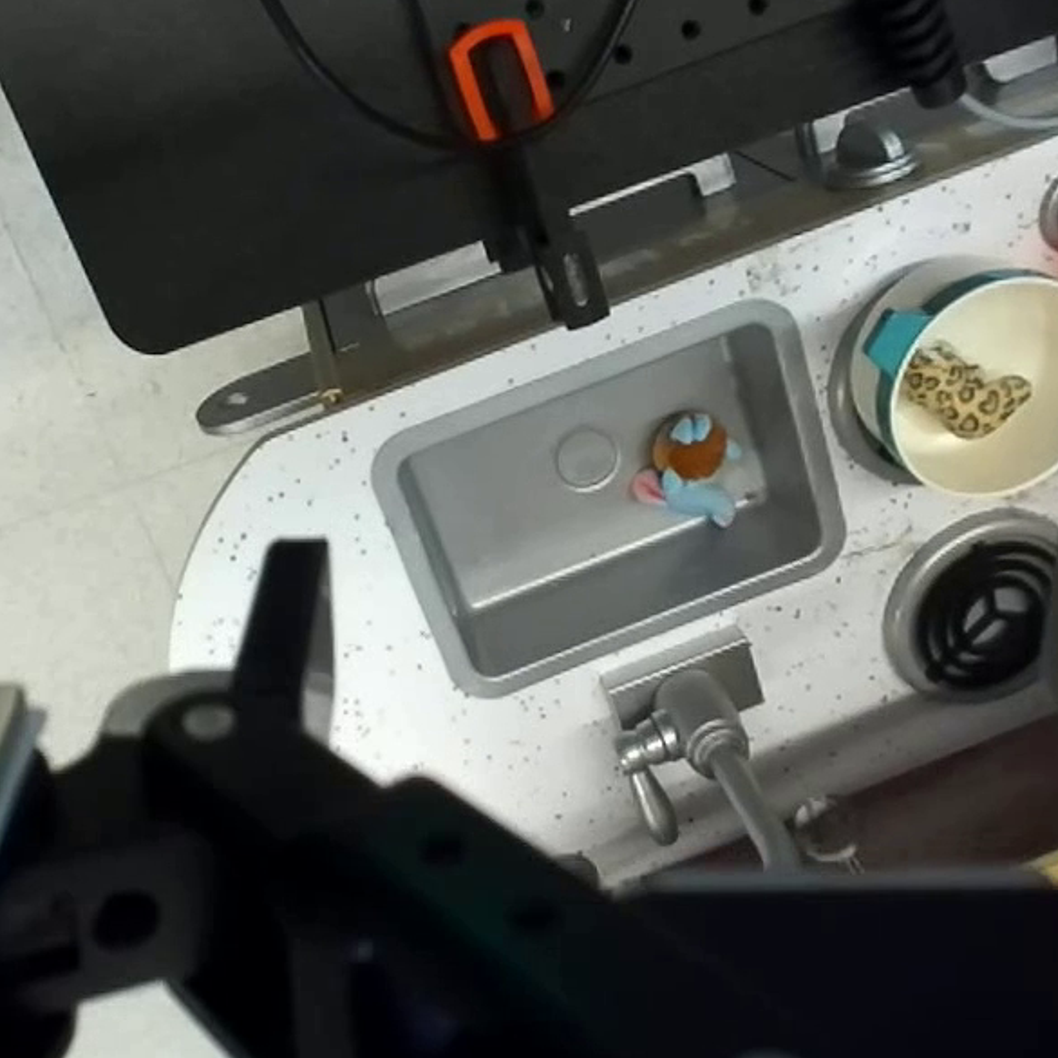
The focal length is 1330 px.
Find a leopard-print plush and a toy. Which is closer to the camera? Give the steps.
Leopard-print plush: pixel (968, 396), depth ~ 74.3 cm
Toy: pixel (695, 447), depth ~ 82.8 cm
Compare the depths: 74.3 < 82.8
Answer: leopard-print plush
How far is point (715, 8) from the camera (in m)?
0.490
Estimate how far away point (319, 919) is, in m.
0.092
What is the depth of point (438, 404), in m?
0.747
